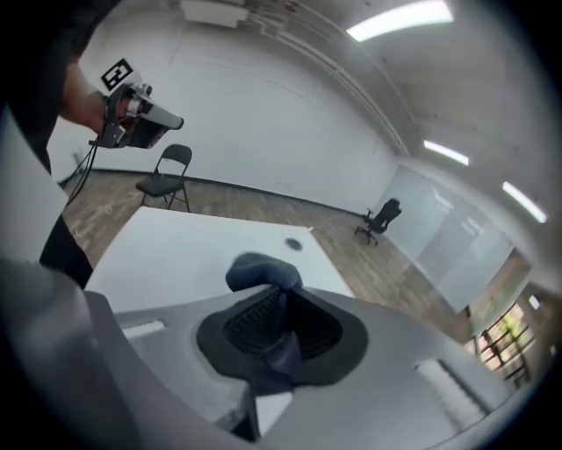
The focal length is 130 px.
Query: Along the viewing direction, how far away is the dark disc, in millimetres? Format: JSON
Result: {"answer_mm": 422}
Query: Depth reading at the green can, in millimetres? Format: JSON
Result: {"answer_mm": null}
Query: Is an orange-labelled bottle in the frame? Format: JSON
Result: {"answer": false}
